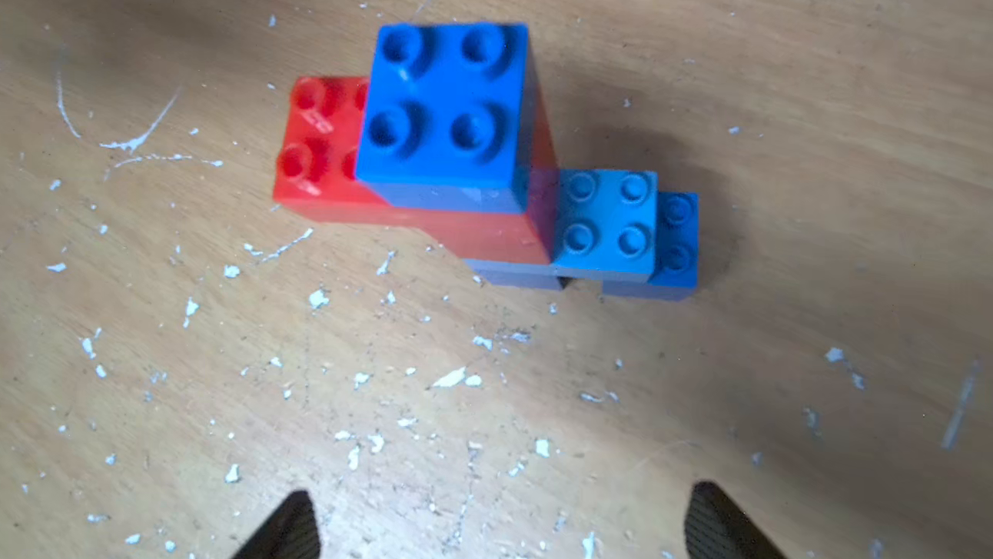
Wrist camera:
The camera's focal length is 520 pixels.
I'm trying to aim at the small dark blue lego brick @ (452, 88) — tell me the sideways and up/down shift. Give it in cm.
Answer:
left by 0.8 centimeters / up by 6.5 centimeters
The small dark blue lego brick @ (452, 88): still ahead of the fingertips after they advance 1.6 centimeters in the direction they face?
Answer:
yes
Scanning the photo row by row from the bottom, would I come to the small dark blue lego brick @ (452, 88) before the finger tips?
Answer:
no
